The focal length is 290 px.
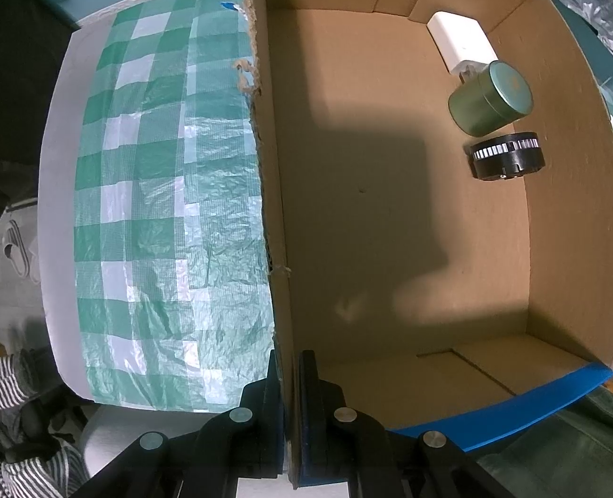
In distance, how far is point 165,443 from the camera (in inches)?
2.25

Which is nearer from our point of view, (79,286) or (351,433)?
(351,433)

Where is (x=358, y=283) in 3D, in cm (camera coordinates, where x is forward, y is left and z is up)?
(19.6, -3.6, -2.3)

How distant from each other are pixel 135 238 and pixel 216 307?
0.265 feet

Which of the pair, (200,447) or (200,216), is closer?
(200,447)

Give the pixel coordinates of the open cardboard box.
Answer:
[276,200]

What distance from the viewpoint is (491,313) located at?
0.20 m

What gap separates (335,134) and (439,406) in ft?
0.60

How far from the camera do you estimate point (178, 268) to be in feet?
0.62

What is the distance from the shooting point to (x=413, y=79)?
198 mm

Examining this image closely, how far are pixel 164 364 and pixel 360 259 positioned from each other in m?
0.17

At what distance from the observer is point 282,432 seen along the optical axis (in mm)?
71

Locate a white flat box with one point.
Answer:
(460, 42)

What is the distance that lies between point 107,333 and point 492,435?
0.857ft

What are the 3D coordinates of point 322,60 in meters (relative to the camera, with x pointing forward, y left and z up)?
(0.193, -0.015, 0.149)

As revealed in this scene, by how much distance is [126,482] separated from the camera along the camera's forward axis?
1.63 inches

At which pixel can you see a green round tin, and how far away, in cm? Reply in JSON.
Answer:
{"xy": [486, 98], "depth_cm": 15.5}

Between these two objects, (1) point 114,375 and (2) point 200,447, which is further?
(1) point 114,375

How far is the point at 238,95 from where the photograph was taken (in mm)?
191

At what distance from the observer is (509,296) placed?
0.21m
